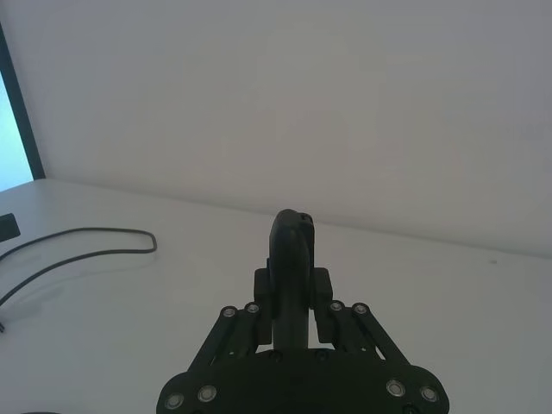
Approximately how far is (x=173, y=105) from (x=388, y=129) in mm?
359

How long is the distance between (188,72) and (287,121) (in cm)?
18.2

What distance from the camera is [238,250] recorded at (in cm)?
48.8

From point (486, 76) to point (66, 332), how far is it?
22.88 inches

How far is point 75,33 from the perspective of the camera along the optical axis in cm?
57.7

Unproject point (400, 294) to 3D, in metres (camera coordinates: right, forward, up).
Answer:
(0.151, 0.414, -0.107)

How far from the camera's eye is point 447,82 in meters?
0.453

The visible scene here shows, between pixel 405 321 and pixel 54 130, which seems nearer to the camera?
pixel 405 321

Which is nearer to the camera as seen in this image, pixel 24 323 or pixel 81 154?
pixel 24 323

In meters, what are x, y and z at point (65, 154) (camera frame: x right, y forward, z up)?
(-0.445, 0.703, 0.109)

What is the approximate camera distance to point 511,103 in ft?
1.454

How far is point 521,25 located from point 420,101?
136mm

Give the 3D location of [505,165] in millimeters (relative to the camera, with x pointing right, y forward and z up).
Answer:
(324, 477, 60)

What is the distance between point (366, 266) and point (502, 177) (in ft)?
0.789

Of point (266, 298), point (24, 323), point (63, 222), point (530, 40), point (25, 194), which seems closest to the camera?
point (266, 298)

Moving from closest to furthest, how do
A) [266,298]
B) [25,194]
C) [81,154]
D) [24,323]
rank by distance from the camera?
[266,298] → [24,323] → [25,194] → [81,154]

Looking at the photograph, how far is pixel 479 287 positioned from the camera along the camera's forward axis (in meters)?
0.434

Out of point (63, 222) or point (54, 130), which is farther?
point (54, 130)

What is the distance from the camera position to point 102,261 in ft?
1.484

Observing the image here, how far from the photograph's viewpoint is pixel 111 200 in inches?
24.36

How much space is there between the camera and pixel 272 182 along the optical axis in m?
0.593

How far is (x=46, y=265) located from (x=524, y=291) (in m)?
0.623

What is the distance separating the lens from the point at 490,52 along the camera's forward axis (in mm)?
426
